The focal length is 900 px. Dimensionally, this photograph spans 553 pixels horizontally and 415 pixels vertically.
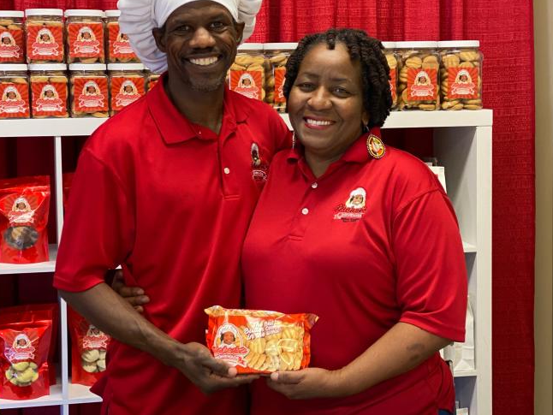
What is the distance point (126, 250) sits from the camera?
1.75 meters

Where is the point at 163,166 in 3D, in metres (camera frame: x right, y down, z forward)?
(-0.22, -0.08, 1.72)

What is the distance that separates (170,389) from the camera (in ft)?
5.80

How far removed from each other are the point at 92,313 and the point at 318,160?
21.0 inches

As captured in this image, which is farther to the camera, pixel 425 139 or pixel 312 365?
pixel 425 139

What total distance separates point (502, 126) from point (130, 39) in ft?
5.16

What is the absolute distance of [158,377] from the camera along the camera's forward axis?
1780mm

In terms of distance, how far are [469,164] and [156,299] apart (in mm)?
1291

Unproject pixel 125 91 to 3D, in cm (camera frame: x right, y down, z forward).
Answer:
(-42, -32, 250)

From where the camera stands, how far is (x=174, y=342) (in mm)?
1718

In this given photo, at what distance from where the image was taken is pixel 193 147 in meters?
1.76

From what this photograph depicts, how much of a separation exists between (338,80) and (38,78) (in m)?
1.06

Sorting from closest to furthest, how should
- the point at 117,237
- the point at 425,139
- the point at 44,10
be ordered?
the point at 117,237 < the point at 44,10 < the point at 425,139

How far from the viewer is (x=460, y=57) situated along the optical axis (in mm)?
2618

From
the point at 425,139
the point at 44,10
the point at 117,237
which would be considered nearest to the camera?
the point at 117,237

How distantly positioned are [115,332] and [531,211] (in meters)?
1.83

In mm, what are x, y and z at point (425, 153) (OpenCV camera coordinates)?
(510, -184, 3048)

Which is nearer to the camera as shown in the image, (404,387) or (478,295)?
(404,387)

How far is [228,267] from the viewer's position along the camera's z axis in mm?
1759

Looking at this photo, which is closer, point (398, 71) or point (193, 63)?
point (193, 63)

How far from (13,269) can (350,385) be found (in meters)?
1.20

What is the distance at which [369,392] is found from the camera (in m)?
1.72

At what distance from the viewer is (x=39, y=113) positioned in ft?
8.11
